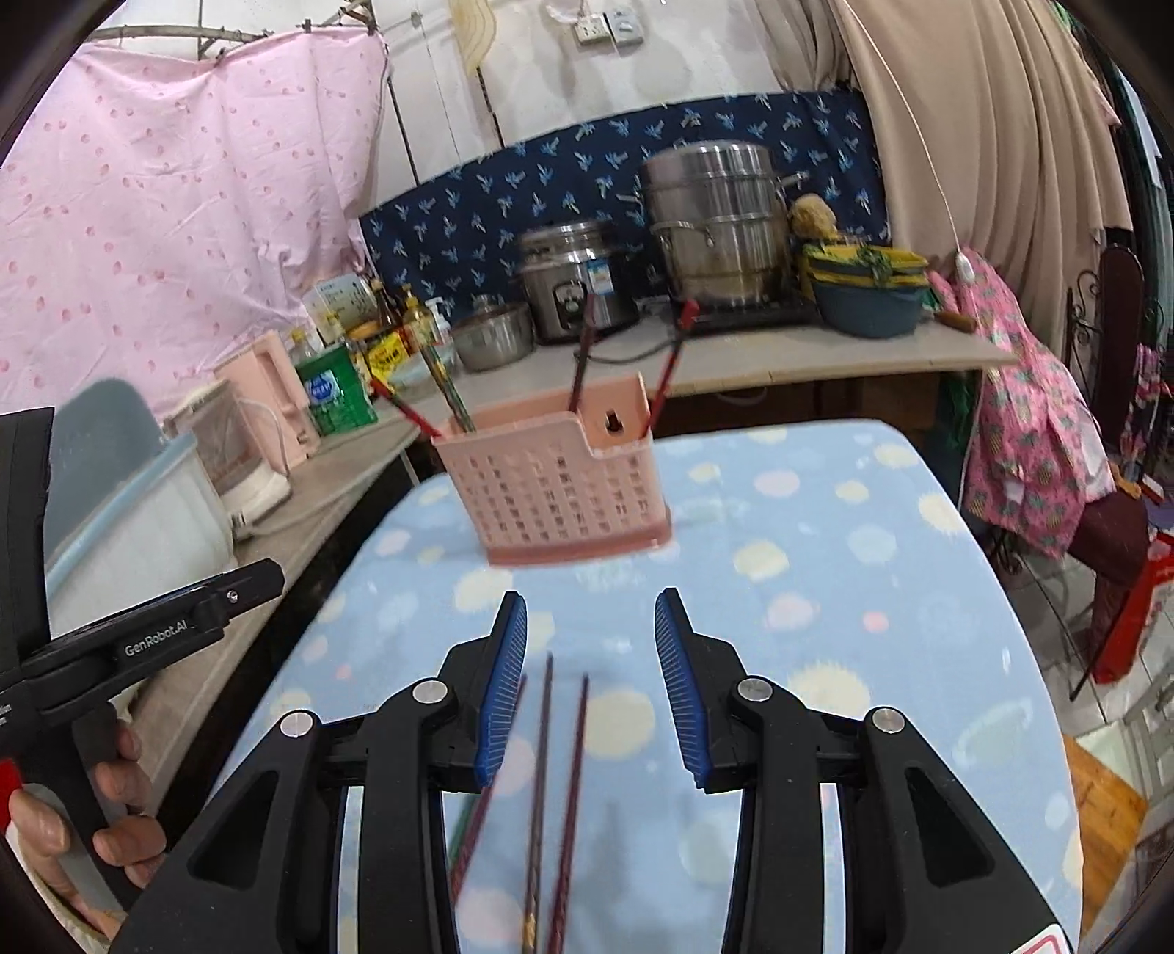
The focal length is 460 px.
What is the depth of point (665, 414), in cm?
71.9
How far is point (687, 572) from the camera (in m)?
0.374
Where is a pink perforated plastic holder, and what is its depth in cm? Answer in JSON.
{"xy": [552, 485], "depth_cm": 38.2}
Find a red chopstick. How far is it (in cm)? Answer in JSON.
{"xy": [690, 310], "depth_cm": 29.4}
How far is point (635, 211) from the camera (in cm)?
98.8
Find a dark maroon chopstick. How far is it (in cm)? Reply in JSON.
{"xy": [544, 720], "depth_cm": 28.9}
